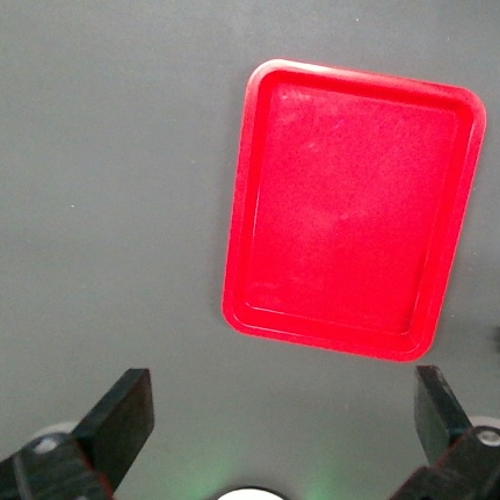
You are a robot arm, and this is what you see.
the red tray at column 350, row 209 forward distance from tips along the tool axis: 39.0cm
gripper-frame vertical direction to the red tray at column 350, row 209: up
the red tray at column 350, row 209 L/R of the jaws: right
